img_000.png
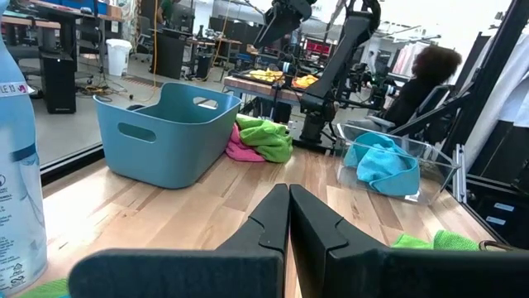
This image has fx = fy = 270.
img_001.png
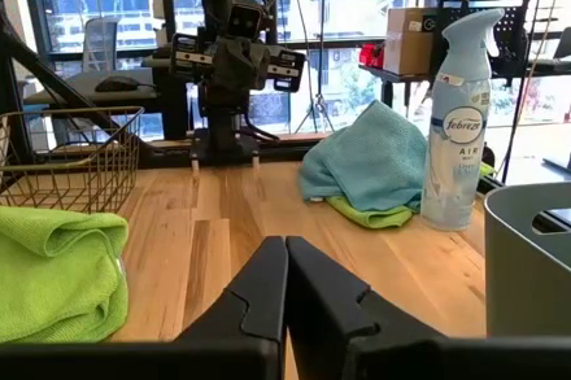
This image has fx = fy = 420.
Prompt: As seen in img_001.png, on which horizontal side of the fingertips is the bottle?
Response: right

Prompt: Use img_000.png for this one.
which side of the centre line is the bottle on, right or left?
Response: left

